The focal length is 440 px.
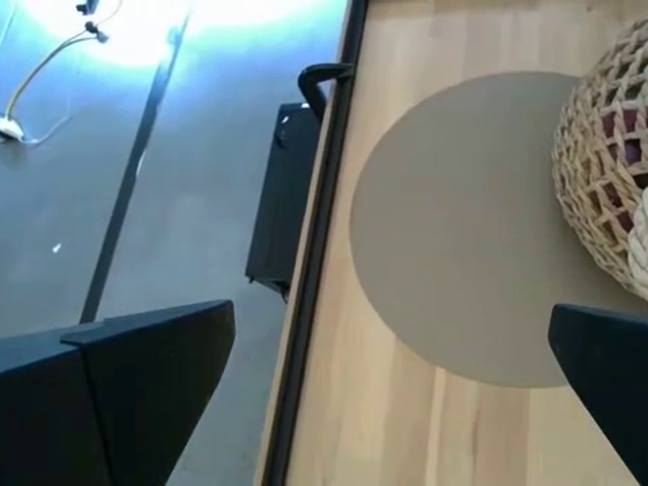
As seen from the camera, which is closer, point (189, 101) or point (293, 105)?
point (293, 105)

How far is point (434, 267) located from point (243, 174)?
4.017 ft

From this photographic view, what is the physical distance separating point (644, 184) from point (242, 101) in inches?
63.50

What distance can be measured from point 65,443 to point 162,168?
1.81 m

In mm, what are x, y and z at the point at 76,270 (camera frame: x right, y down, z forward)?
(-917, 103, 1682)

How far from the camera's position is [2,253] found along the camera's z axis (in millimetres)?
1848

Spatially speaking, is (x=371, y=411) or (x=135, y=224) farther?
(x=135, y=224)

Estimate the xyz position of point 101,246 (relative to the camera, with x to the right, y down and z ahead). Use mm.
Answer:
(-824, 12, 1682)

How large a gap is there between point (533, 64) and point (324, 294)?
1.278 ft

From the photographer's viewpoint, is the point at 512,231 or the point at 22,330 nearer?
the point at 512,231

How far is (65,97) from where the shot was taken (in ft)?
6.75

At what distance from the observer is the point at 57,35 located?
7.376ft

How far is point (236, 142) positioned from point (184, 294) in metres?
0.59

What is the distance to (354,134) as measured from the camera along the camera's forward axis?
23.17 inches

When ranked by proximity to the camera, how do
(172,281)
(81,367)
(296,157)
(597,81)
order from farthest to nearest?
1. (172,281)
2. (296,157)
3. (597,81)
4. (81,367)

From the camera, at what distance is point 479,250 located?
478 mm

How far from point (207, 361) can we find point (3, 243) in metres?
2.18

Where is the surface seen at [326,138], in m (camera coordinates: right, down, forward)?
(0.004, -0.141, 0.590)

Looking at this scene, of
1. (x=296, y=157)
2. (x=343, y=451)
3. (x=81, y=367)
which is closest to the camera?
(x=81, y=367)

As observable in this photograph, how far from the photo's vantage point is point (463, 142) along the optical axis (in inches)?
20.80

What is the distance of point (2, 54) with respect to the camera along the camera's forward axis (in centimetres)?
235.1

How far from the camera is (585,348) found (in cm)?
9.6

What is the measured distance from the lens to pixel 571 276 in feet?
1.43
